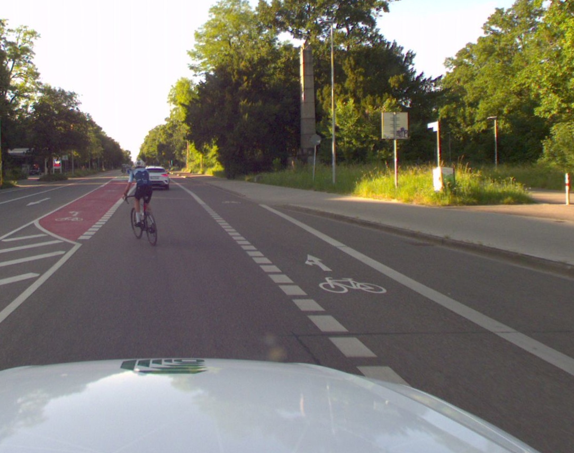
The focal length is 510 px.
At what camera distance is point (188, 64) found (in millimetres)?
57463

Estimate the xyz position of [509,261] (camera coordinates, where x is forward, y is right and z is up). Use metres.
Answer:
(9.77, 3.45, -0.49)

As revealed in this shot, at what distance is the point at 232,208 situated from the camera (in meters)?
18.8

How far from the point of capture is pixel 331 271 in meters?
7.99

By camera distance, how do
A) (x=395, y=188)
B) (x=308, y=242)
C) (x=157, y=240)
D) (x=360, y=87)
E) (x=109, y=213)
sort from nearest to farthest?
(x=157, y=240) < (x=308, y=242) < (x=109, y=213) < (x=395, y=188) < (x=360, y=87)

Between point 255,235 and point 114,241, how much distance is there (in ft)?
10.6

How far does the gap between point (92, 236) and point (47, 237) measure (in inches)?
37.7

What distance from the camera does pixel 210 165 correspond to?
75.2 metres

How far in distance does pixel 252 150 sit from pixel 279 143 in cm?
566

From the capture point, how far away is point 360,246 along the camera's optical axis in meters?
10.6

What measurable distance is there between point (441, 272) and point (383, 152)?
34.8m

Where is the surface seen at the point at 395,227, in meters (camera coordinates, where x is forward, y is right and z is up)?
(13.33, 2.37, 0.03)

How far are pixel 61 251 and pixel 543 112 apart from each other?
3916cm

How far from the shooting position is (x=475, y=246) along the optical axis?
10658 millimetres

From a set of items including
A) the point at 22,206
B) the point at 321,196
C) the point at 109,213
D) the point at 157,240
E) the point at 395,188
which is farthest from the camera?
the point at 321,196

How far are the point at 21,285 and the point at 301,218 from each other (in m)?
10.6

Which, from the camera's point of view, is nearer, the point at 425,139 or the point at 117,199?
the point at 117,199

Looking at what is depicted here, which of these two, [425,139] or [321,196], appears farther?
[425,139]

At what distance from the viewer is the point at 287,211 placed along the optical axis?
18.2m

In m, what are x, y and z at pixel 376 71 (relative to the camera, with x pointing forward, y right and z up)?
(45.85, 7.10, 13.15)

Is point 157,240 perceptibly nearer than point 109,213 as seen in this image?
Yes

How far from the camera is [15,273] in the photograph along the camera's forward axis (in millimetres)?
6802

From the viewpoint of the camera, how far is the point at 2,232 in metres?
10.7
